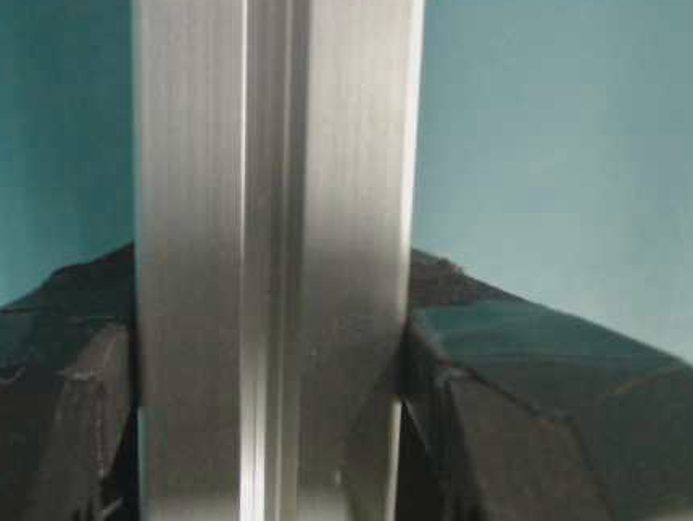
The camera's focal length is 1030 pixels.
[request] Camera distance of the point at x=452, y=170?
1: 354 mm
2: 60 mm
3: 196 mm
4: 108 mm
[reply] 3
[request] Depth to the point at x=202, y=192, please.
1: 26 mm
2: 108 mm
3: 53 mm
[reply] 2
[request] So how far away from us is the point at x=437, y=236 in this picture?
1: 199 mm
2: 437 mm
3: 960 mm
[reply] 1
